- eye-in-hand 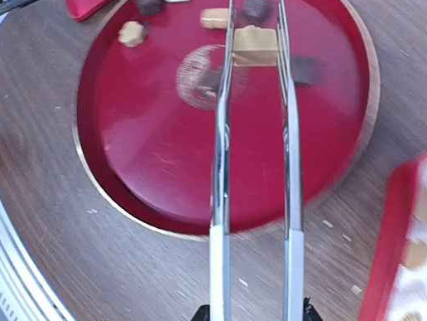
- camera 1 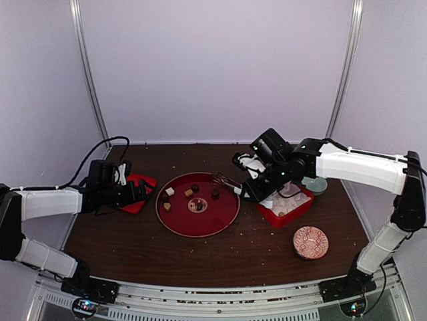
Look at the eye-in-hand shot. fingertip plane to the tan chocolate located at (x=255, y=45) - 86 mm
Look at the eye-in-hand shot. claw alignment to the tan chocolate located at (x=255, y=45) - Left by 1 mm, then up by 89 mm
